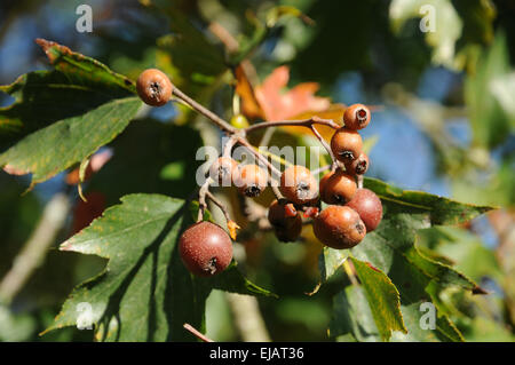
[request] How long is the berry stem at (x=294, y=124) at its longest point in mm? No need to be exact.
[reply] 24
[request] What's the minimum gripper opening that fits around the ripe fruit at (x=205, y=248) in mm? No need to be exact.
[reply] 12
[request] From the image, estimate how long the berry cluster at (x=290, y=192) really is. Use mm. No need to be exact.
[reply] 62
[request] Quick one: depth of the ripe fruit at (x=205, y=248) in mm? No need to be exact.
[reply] 155
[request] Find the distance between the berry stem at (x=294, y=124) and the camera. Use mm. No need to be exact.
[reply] 171
